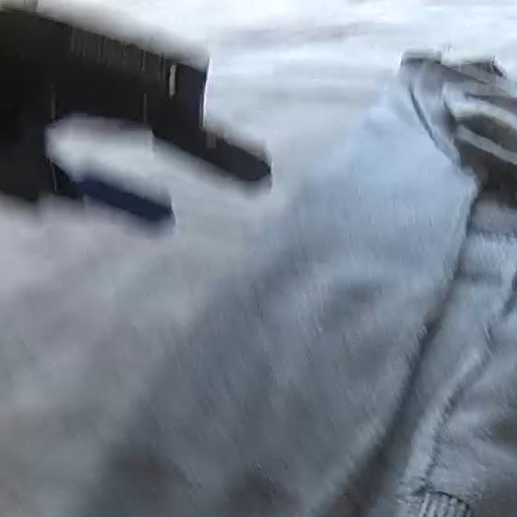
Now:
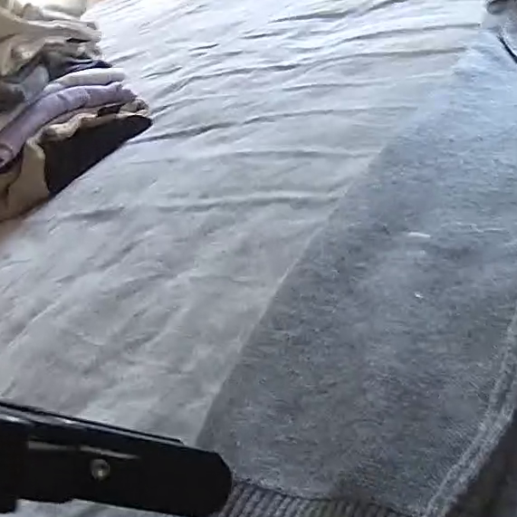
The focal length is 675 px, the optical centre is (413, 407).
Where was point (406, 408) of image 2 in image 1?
[306, 420]
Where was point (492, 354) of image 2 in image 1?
[374, 381]
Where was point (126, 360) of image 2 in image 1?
[52, 353]
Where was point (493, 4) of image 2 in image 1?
[408, 62]
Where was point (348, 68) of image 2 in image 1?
[266, 97]
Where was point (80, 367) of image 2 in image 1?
[8, 355]
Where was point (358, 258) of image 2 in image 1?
[269, 287]
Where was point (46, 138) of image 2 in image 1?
out of view
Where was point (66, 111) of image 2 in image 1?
hidden
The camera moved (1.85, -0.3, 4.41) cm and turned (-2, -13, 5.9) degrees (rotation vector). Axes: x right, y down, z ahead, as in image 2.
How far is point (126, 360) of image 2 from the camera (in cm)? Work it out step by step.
Match in image 1: (52, 353)
Lens distortion: too large to triangulate
Depth ≈ 26.5 cm
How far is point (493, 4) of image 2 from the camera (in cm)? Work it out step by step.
Match in image 1: (408, 62)
Lens distortion: too large to triangulate
Depth ≈ 47.1 cm
